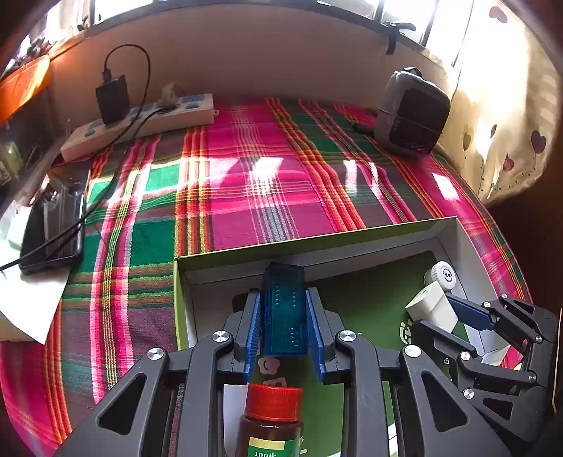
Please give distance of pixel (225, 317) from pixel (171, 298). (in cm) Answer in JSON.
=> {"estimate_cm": 3.9}
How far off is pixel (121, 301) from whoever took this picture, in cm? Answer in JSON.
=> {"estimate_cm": 11.5}
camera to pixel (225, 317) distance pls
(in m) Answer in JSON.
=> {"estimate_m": 0.123}
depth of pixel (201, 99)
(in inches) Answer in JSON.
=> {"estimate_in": 10.1}
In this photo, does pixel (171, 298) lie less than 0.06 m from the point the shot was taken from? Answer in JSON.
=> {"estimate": false}
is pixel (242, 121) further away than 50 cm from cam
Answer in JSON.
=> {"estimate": false}
